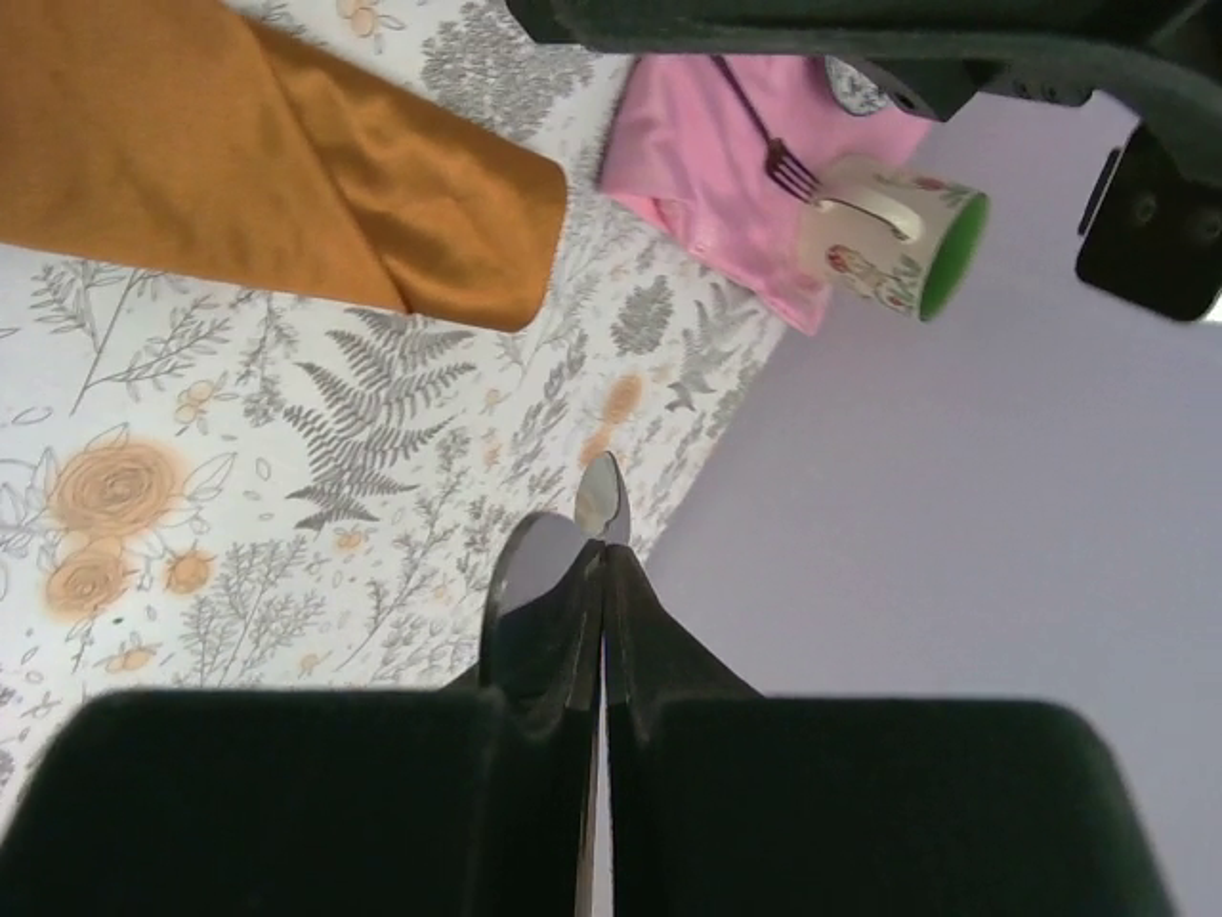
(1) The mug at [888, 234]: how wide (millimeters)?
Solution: 93 mm
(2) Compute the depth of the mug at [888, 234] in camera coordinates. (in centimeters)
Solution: 53.7 cm
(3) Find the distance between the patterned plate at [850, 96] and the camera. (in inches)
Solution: 20.3 in
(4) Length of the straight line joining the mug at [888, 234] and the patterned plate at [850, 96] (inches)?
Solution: 3.8 in
